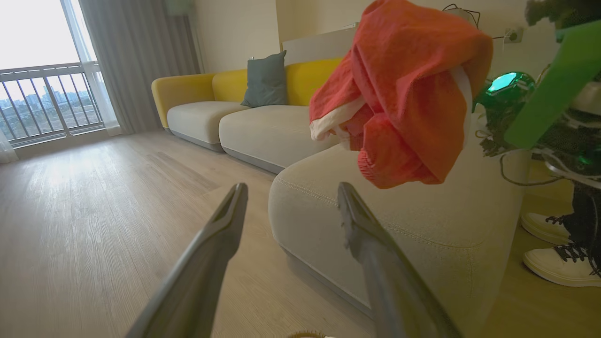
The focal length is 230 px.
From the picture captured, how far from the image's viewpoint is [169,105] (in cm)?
254.3

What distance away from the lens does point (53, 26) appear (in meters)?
2.345

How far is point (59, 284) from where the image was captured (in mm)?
769

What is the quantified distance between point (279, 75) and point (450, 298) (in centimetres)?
177.5

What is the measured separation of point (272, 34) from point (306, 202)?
7.157ft

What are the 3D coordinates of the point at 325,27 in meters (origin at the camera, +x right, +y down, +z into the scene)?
(0.246, -1.254, 2.119)

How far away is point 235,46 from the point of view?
2.722 m

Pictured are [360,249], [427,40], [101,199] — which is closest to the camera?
[360,249]

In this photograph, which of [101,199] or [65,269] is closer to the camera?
[65,269]

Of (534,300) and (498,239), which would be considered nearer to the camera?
(498,239)

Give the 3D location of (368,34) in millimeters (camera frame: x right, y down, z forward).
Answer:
(57, -103, 184)

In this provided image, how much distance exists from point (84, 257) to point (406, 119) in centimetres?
126.0

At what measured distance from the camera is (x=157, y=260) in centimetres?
85.4

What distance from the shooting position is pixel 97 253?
2.995ft

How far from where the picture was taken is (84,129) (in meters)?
2.742

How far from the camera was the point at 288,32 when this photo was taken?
2.269 metres

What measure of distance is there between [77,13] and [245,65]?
6.440 ft

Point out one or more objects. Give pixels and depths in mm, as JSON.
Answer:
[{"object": "hanging clothing", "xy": [403, 94], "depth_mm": 169}, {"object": "seat", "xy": [422, 225], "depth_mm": 421}, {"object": "yellow-backed sofa", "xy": [243, 122], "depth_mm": 1492}]
